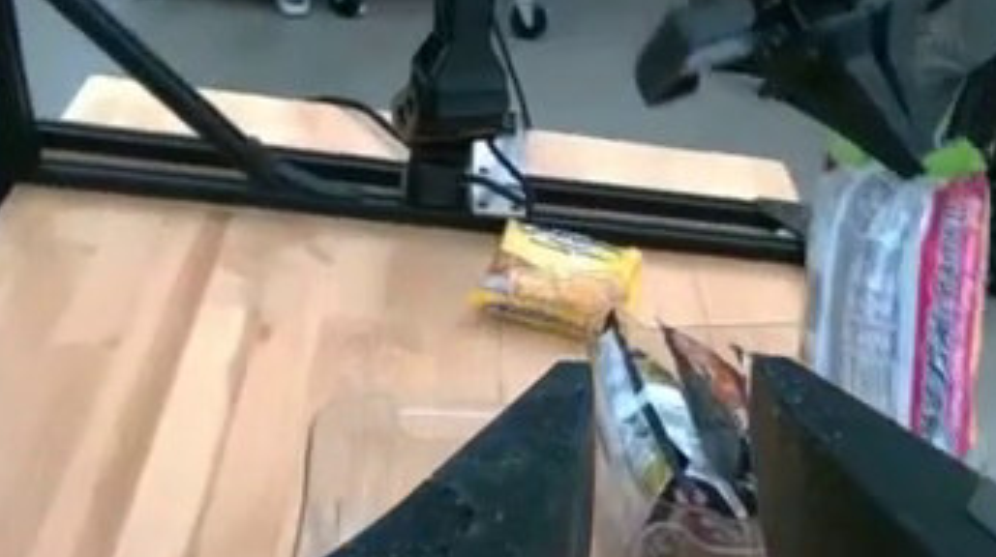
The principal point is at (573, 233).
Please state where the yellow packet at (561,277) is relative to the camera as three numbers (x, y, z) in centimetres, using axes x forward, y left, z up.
78.9, 1.1, -3.5
